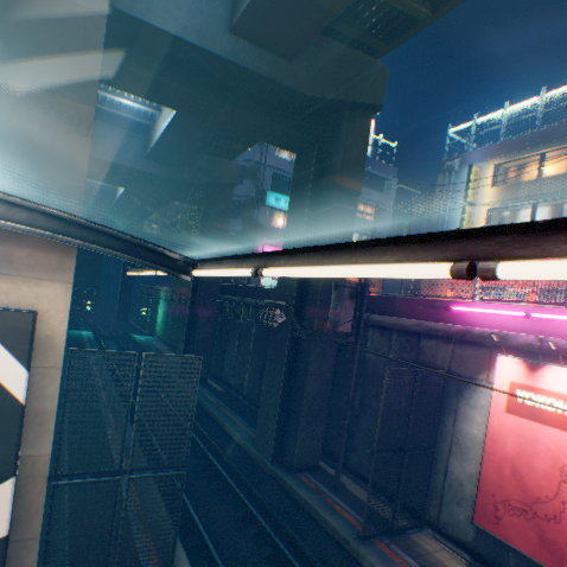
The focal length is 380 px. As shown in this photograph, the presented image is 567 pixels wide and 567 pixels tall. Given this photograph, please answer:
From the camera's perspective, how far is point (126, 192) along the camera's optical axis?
3298 centimetres

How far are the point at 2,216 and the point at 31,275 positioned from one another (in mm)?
1701

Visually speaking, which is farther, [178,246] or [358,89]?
[178,246]

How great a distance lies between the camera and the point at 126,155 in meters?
22.9

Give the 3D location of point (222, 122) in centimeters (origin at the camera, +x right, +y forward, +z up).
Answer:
(-227, 1423, 579)

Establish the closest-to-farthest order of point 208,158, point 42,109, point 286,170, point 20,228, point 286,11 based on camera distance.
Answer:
point 20,228 < point 42,109 < point 286,11 < point 208,158 < point 286,170

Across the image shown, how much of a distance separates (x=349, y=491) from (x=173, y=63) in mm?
15200

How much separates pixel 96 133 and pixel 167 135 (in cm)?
552

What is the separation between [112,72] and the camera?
11.8 meters

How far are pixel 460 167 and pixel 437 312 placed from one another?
2010 cm

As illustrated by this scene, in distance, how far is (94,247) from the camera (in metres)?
5.15

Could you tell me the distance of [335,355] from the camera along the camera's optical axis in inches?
582

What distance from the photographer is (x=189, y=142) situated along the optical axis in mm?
20332

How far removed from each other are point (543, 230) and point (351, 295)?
10886 mm

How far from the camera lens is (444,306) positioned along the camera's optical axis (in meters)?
12.5

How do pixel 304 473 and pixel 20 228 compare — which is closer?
pixel 20 228

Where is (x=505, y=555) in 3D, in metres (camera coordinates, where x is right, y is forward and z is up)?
(5.58, 9.34, -6.88)

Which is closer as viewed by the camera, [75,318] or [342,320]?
[342,320]

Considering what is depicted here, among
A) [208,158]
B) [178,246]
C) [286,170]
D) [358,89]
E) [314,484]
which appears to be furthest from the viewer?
[178,246]

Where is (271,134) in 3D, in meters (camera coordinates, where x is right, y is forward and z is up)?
(-0.52, 14.71, 5.52)

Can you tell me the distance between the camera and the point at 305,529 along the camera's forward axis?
1157 centimetres

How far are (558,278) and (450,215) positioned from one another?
2986 cm

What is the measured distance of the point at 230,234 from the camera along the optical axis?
3276cm
